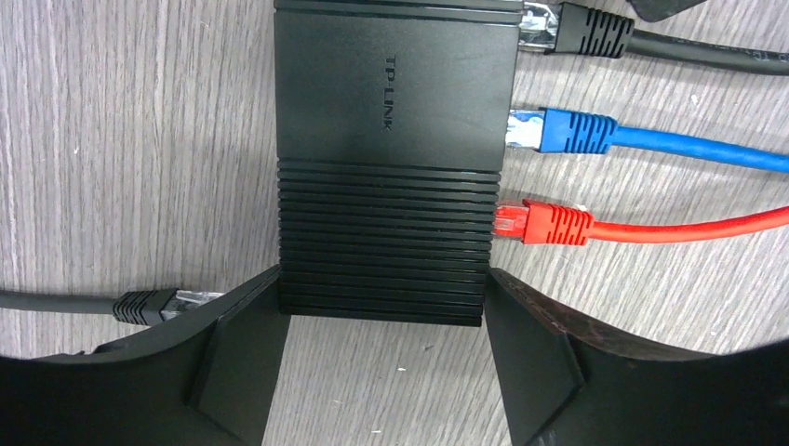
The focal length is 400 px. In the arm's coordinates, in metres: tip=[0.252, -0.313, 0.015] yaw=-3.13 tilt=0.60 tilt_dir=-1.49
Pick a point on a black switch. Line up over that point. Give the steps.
Black switch: pixel (391, 158)
Where the gripper would land: (385, 273)
Error right in the picture ≈ 0.004 m
Error up in the picture ≈ 0.045 m
Picture right, in the arm's axes = (cos(yaw), sin(yaw)) = (cos(-3.13), sin(-3.13)) = (-1.000, -0.012)
Picture up, in the arm's axes = (-sin(yaw), cos(yaw)) = (0.012, -1.000)
Move = error right × picture right + error up × picture up = 0.004 × (-1.000, -0.012) + 0.045 × (0.012, -1.000) = (-0.003, -0.045) m
New position = tip + move = (0.252, -0.313) + (-0.003, -0.045) = (0.249, -0.358) m
Length of the move = √((-0.003)² + (-0.045)²) = 0.045 m
Already lined up (within 0.02 m)? 0.045 ≥ 0.02, so no
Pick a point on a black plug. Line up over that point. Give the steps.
Black plug: pixel (586, 32)
Where the gripper would land: (385, 273)
Error right in the picture ≈ 0.057 m
Error up in the picture ≈ 0.079 m
Picture right, in the arm's axes = (cos(yaw), sin(yaw)) = (cos(-3.13), sin(-3.13)) = (-1.000, -0.012)
Picture up, in the arm's axes = (-sin(yaw), cos(yaw)) = (0.012, -1.000)
Move = error right × picture right + error up × picture up = 0.057 × (-1.000, -0.012) + 0.079 × (0.012, -1.000) = (-0.056, -0.080) m
New position = tip + move = (0.252, -0.313) + (-0.056, -0.080) = (0.196, -0.393) m
Length of the move = √((-0.056)² + (-0.080)²) = 0.098 m
Already lined up (within 0.02 m)? 0.098 ≥ 0.02, so no
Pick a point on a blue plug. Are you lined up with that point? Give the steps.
Blue plug: pixel (568, 130)
Where the gripper would land: (385, 273)
Error right in the picture ≈ 0.055 m
Error up in the picture ≈ 0.053 m
Picture right, in the arm's axes = (cos(yaw), sin(yaw)) = (cos(-3.13), sin(-3.13)) = (-1.000, -0.012)
Picture up, in the arm's axes = (-sin(yaw), cos(yaw)) = (0.012, -1.000)
Move = error right × picture right + error up × picture up = 0.055 × (-1.000, -0.012) + 0.053 × (0.012, -1.000) = (-0.054, -0.054) m
New position = tip + move = (0.252, -0.313) + (-0.054, -0.054) = (0.198, -0.367) m
Length of the move = √((-0.054)² + (-0.054)²) = 0.076 m
Lined up (within 0.02 m)? 0.076 ≥ 0.02, so no
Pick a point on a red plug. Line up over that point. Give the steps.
Red plug: pixel (549, 223)
Where the gripper would land: (385, 273)
Error right in the picture ≈ 0.053 m
Error up in the picture ≈ 0.024 m
Picture right, in the arm's axes = (cos(yaw), sin(yaw)) = (cos(-3.13), sin(-3.13)) = (-1.000, -0.012)
Picture up, in the arm's axes = (-sin(yaw), cos(yaw)) = (0.012, -1.000)
Move = error right × picture right + error up × picture up = 0.053 × (-1.000, -0.012) + 0.024 × (0.012, -1.000) = (-0.053, -0.025) m
New position = tip + move = (0.252, -0.313) + (-0.053, -0.025) = (0.199, -0.338) m
Length of the move = √((-0.053)² + (-0.025)²) = 0.059 m
Already lined up (within 0.02 m)? 0.059 ≥ 0.02, so no
